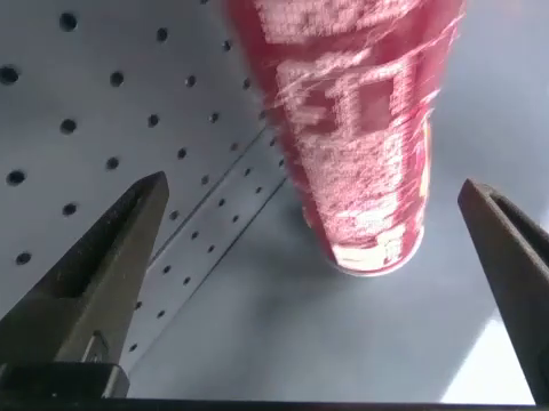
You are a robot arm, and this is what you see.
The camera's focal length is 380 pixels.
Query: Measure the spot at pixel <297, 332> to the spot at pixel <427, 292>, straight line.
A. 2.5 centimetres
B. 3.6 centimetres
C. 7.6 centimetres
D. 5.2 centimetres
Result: C. 7.6 centimetres
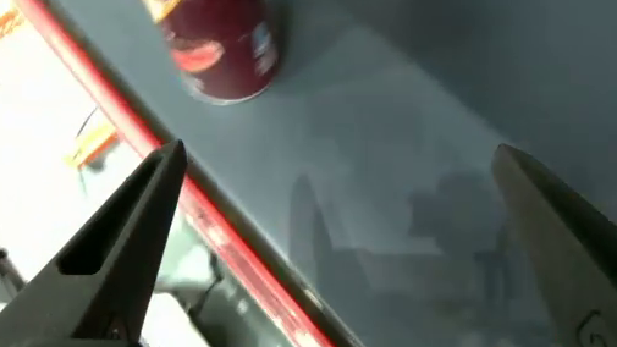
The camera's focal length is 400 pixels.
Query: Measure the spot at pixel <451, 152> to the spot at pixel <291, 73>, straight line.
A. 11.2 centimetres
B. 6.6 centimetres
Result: A. 11.2 centimetres
